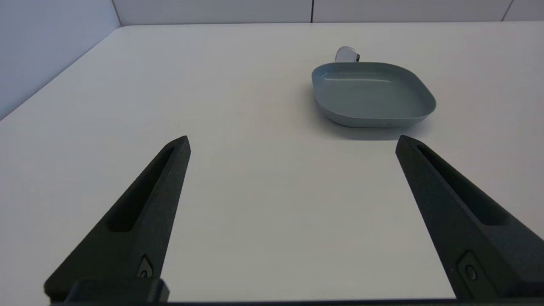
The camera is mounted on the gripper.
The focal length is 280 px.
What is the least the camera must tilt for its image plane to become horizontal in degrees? 49
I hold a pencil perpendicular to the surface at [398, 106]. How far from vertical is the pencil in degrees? 5
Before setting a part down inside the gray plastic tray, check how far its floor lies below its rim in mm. 18
